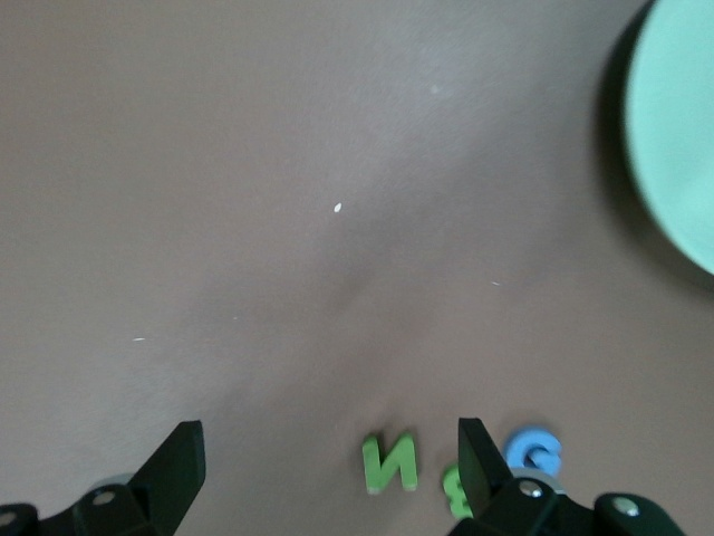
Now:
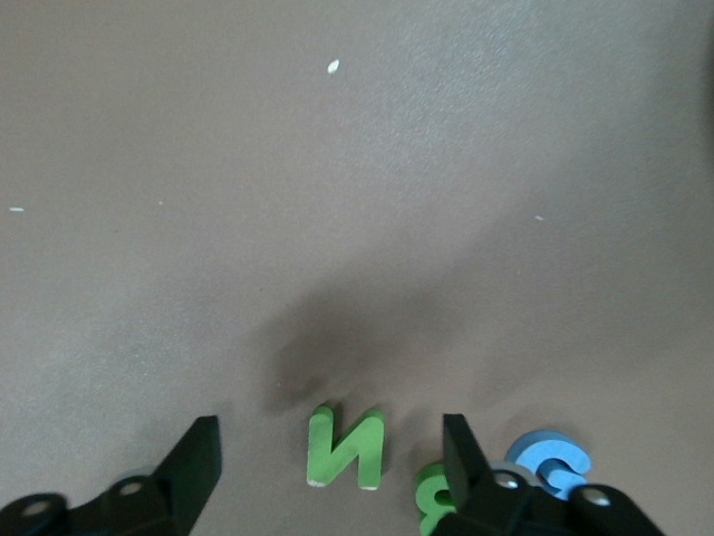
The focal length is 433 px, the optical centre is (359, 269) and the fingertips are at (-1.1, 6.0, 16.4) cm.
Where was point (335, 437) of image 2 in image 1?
[381, 456]
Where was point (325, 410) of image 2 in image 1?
[371, 439]
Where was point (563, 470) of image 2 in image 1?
[543, 454]
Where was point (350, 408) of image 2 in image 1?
[388, 434]
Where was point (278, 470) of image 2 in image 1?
[345, 486]
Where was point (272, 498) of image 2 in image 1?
[344, 507]
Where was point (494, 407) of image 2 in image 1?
[487, 414]
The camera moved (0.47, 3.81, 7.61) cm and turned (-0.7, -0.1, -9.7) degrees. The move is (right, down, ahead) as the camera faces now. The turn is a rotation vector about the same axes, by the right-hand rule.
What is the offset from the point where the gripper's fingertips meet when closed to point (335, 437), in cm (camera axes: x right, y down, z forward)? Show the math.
Same point in image 1: (381, 456)
Lens distortion: small
Corrected for the turn = (381, 456) rotated by (0.7, 0.1, 9.7) degrees = (350, 451)
Disparity in x = 350 - 335 = 15 px
Pixels from centre = 350 - 359 = -9 px
Depth = (focal length * move right - pixels from centre * move ahead) / disparity = (433 * 0.47 - (-9) * 7.61) / 15 = (203.51 - (-68.49)) / 15 = 272 / 15 = 18.1 cm
Right of the camera = (x - centre x) * depth / focal length = (335 - 359) * 18.1 / 433 = -1.0 cm
Down from the camera = (y - centre y) * depth / focal length = (437 - 269) * 18.1 / 433 = 7.0 cm
From the fingertips = (right, down, depth) - fingertips = (-1.0, 7.0, 18.1) - (-1.1, 6.0, 16.4) = (0.1, 1.0, 1.7) cm
Would the fingertips close on that exact spot? no
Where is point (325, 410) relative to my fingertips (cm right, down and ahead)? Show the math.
Same point in image 1: (371, 439)
Lens distortion: small
Corrected for the turn = (371, 439) rotated by (0.7, 0.1, 9.7) degrees = (343, 433)
Disparity in y = 433 - 410 = 23 px
Pixels from centre = 433 - 269 = 164 px
Depth = (focal length * move down - pixels from centre * move ahead) / disparity = (433 * 3.81 - 164 * 7.61) / 23 = (1649.73 - 1248.04) / 23 = 401.69 / 23 = 17.5 cm
Right of the camera = (x - centre x) * depth / focal length = (325 - 359) * 17.5 / 433 = -1.4 cm
Down from the camera = (y - centre y) * depth / focal length = (410 - 269) * 17.5 / 433 = 5.7 cm
From the fingertips = (right, down, depth) - fingertips = (-1.4, 5.7, 17.5) - (-1.1, 6.0, 16.4) = (-0.3, -0.3, 1.1) cm
Would the fingertips close on that exact spot? maybe
